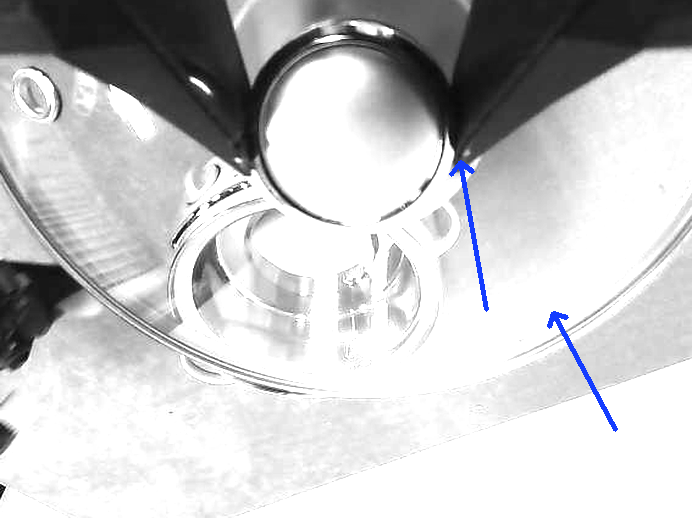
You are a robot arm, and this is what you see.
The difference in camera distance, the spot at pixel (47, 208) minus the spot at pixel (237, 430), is -626 mm.
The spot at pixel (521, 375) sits 746 mm from the camera.
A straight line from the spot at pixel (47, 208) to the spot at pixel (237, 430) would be 684 mm long.
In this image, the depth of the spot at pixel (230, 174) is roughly 461 mm.
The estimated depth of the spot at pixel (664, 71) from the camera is 486 mm.
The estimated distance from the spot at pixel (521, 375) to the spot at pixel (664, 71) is 415 mm.
